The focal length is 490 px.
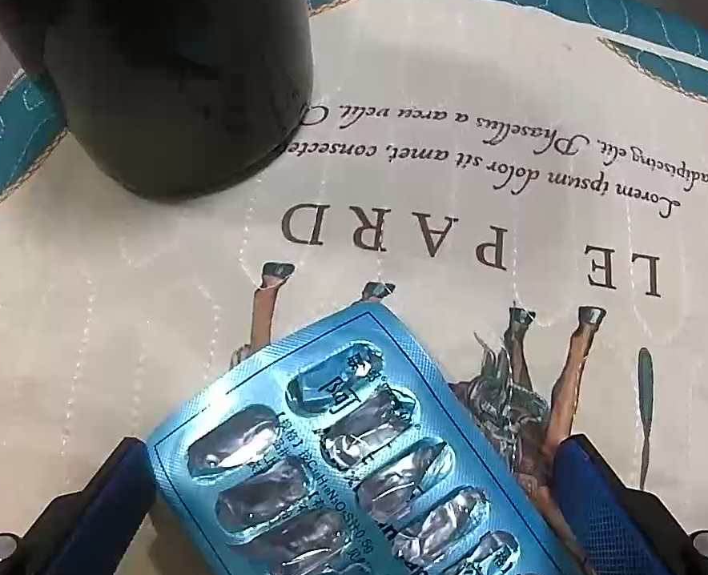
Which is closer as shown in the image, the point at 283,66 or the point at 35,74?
the point at 35,74

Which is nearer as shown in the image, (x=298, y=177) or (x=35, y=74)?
(x=35, y=74)

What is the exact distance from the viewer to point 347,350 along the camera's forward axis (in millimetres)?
112

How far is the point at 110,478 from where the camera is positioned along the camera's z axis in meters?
0.086

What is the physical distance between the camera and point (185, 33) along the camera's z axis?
0.300ft

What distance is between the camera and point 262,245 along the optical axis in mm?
134

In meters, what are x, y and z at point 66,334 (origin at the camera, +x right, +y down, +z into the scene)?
(-0.081, 0.012, 0.122)

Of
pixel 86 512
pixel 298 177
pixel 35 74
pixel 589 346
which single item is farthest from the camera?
pixel 298 177

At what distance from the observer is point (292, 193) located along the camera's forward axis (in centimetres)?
14.0

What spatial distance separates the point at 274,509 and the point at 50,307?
0.089 meters

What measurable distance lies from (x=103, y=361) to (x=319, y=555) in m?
0.075

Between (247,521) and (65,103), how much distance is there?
0.361 ft

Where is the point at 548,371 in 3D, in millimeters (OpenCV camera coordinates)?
(50, 21, 118)

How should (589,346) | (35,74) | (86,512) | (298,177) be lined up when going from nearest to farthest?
1. (86,512)
2. (35,74)
3. (589,346)
4. (298,177)

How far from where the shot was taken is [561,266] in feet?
0.424

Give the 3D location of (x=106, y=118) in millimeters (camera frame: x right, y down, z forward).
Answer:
(-61, -43, 107)

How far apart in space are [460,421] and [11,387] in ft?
0.407

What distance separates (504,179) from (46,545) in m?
0.144

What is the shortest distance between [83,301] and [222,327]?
0.044 meters

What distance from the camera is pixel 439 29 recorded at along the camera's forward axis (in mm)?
162

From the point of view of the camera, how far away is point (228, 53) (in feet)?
0.340

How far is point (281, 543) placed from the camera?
0.308ft

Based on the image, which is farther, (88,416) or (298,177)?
(298,177)
